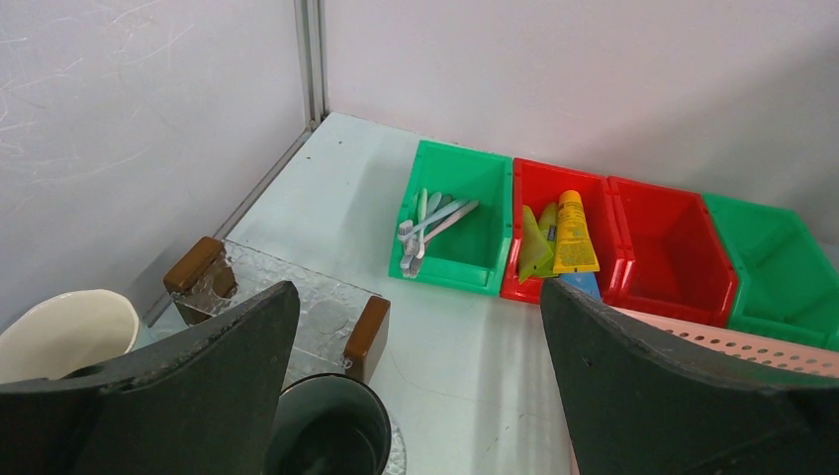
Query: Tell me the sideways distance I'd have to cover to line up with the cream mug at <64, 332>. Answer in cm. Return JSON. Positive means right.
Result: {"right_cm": -26}
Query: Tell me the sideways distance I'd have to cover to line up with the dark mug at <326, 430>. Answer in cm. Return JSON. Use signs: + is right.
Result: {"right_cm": -8}
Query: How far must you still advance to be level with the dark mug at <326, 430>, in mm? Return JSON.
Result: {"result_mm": 24}
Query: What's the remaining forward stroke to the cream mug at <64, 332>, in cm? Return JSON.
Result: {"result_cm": 7}
